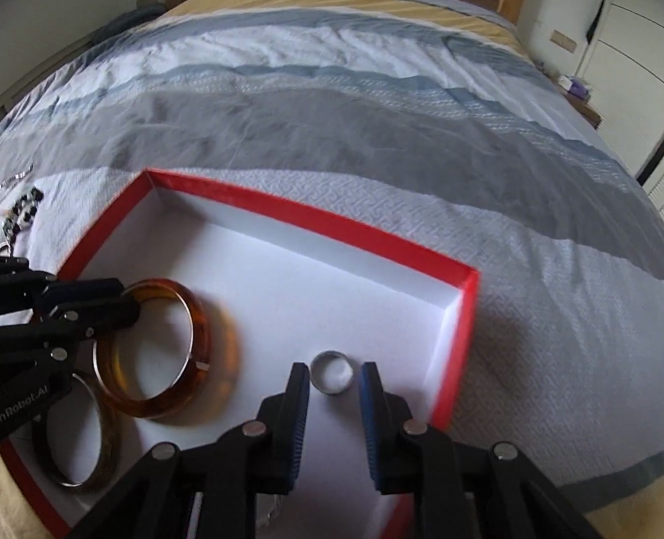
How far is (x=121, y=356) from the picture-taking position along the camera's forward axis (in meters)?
0.128

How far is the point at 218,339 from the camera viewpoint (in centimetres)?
13.9

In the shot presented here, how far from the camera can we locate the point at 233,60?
36.1 centimetres

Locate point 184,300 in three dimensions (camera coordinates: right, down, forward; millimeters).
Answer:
(-74, 15, 138)

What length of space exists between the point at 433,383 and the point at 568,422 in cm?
9.4

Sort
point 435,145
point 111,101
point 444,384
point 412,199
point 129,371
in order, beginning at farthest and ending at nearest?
point 111,101, point 435,145, point 412,199, point 129,371, point 444,384

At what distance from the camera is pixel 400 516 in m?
0.076

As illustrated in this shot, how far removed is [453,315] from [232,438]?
109mm

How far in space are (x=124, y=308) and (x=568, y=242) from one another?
30.9 centimetres

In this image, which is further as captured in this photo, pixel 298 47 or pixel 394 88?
pixel 298 47

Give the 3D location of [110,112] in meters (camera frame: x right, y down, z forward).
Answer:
(-0.295, -0.219, 0.281)

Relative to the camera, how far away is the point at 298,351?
13.8cm

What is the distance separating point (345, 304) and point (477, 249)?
0.093 m

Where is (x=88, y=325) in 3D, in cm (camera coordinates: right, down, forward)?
(-11.5, 2.4, 10.6)

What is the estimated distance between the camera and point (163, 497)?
4.3 centimetres

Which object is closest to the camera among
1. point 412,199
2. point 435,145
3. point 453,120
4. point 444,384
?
point 444,384

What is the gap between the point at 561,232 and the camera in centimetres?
19.5

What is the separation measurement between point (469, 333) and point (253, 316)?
101 millimetres

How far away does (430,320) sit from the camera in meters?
0.146

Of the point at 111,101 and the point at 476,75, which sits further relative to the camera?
the point at 476,75

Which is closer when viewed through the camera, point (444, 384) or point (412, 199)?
point (444, 384)

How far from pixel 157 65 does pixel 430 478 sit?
0.637 meters

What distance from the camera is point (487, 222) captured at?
188 millimetres
